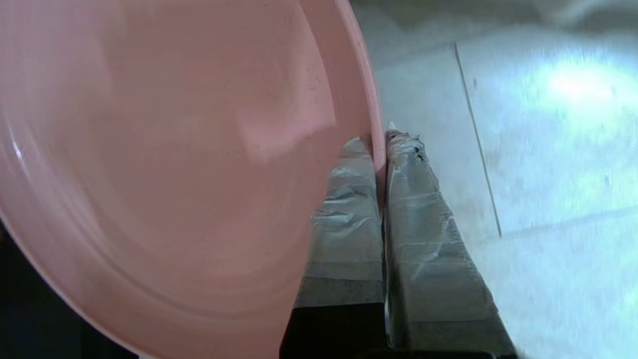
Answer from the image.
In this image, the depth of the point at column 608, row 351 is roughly 68 centimetres.
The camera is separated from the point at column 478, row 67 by 60 centimetres.
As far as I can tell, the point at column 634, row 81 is 55 centimetres from the camera.
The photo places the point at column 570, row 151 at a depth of 60 centimetres.
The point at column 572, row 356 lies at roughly 70 centimetres from the camera.
